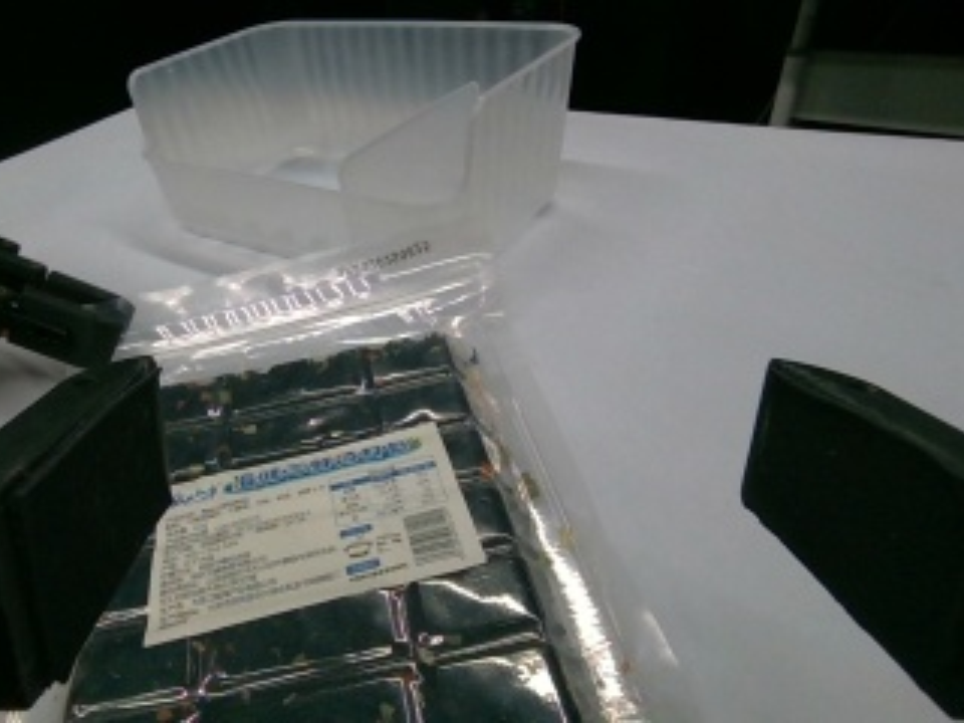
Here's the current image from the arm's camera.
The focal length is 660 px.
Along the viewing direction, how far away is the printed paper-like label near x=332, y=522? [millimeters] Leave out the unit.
196

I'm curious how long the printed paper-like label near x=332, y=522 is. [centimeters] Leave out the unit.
9

